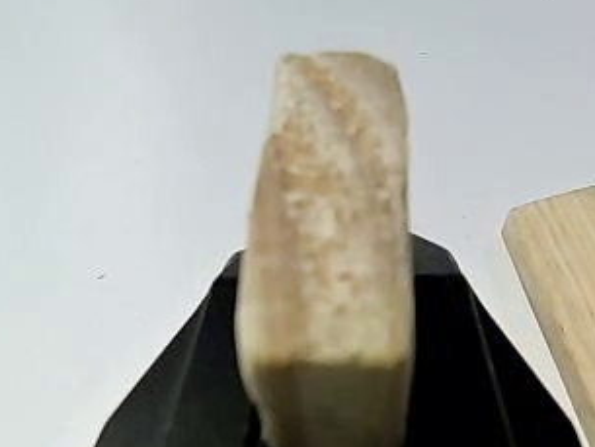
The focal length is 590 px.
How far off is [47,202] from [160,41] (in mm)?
107

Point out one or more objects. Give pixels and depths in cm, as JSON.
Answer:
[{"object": "short wooden crossbar", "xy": [330, 293], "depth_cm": 5.3}]

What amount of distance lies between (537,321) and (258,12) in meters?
0.213

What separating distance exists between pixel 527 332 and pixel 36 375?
0.471 feet

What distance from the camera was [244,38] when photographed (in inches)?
11.41

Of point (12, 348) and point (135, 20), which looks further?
point (135, 20)

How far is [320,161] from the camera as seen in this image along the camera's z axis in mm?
61

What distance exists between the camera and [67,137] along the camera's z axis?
0.814 ft

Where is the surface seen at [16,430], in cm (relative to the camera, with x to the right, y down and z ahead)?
(-7.4, 5.5, 16.8)

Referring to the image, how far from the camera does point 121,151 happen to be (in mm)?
240

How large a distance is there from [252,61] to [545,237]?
0.531 feet

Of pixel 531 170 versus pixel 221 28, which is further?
pixel 221 28

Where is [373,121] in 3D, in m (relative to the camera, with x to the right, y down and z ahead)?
(0.008, -0.011, 0.064)

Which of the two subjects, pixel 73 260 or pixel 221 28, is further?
pixel 221 28

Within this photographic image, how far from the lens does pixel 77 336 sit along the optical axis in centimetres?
18.6

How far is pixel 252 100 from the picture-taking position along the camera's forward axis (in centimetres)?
25.6

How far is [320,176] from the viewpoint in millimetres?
60

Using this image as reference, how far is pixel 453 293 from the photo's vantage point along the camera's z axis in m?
0.073
